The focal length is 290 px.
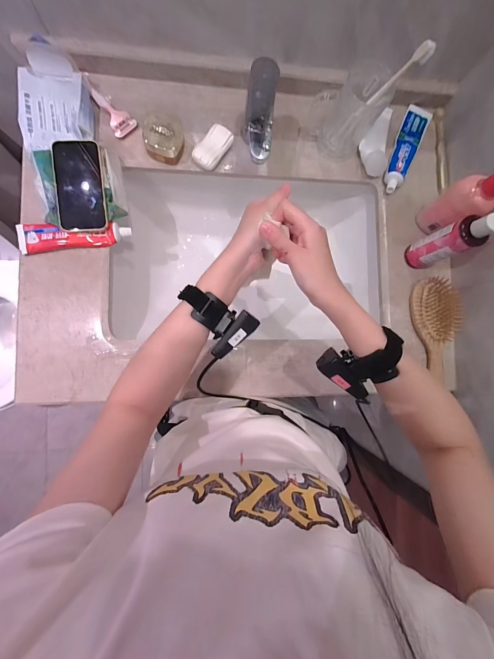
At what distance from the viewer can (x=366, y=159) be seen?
0.552 meters

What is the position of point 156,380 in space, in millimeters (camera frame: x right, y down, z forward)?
(-97, 55, 308)

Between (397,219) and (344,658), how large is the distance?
635 millimetres

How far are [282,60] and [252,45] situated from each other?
0.060 metres

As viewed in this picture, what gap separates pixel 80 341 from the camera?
482 millimetres

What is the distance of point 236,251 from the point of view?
33.5 centimetres

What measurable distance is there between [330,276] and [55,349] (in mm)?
452

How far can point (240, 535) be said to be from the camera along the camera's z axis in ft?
0.655

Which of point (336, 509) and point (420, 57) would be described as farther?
point (420, 57)

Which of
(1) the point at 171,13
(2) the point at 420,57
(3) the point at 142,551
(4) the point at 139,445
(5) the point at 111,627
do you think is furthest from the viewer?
(1) the point at 171,13

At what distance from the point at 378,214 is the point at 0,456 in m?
1.674

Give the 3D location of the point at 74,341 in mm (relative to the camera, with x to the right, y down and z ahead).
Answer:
(-290, 20, 482)

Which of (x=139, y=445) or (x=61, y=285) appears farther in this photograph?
(x=61, y=285)

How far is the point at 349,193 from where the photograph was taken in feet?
2.139

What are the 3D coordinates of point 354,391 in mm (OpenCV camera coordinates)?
(136, 78, 365)

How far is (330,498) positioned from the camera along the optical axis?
0.799ft

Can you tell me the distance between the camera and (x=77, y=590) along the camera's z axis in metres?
0.152

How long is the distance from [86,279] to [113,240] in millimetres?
81

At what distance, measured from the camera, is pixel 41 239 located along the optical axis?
1.549ft

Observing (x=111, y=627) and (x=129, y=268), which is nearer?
(x=111, y=627)

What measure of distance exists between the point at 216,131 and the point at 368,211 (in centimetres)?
34.5

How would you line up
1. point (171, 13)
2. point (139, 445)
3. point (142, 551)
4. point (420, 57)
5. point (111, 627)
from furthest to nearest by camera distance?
point (171, 13), point (420, 57), point (139, 445), point (142, 551), point (111, 627)

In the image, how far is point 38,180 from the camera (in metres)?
0.451
